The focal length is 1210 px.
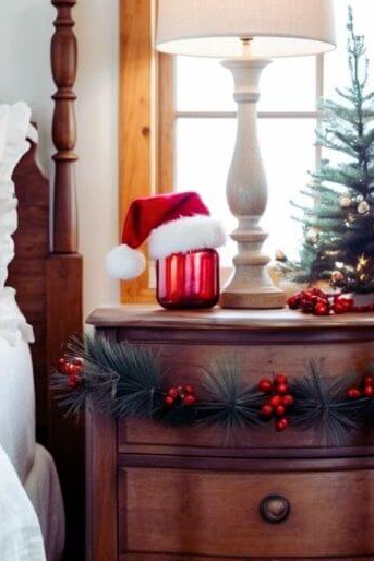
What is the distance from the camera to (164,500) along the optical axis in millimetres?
2200

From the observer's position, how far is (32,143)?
9.03 ft

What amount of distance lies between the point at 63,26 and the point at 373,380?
1125mm

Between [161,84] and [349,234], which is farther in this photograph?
[161,84]

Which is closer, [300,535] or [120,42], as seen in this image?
[300,535]

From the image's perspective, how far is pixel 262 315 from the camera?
2.21m

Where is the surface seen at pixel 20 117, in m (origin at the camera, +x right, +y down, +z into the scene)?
(-0.37, -0.36, 2.69)

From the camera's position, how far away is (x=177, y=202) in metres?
2.45

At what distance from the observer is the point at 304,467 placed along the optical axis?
2.16 m

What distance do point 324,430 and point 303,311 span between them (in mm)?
235

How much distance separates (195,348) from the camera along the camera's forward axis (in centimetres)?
217

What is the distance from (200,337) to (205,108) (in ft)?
2.98

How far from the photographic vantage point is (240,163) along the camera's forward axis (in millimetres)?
2461

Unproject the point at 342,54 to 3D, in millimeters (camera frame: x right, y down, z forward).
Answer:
(374, -542, 2888)

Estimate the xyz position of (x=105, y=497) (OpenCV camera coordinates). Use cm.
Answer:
(-15, 40, 222)

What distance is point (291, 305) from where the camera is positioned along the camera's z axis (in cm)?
233

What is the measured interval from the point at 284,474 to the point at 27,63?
121cm

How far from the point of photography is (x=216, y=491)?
2169 mm

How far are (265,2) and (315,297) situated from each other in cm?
58

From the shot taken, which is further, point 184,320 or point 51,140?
point 51,140

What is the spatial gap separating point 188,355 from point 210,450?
0.18 m
